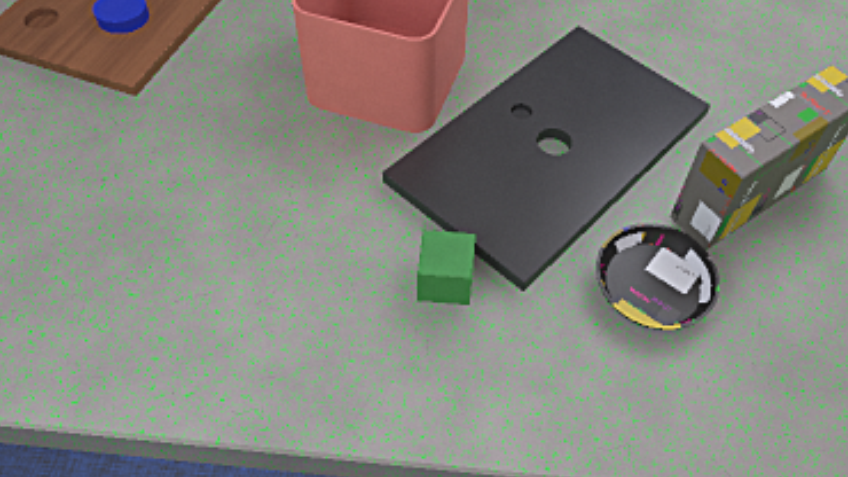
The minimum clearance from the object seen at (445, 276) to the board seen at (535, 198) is 0.5 centimetres.
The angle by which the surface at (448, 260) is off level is 0°.
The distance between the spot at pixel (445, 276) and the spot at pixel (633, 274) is 11.9 centimetres.
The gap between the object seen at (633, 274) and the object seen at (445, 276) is 7.2 centimetres.
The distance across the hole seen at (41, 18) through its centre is 2.3 centimetres.
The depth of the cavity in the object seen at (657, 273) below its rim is 1.1 centimetres.
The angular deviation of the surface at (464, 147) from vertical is 90°.
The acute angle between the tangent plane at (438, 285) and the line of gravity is 2°.
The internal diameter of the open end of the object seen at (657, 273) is 6.9 centimetres.
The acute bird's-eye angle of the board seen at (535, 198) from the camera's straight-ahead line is 44°.
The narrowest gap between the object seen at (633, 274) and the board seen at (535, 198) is 1.7 centimetres.
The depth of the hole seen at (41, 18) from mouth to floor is 0.6 centimetres.
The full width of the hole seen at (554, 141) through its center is 2.4 centimetres.
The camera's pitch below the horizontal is 55°.
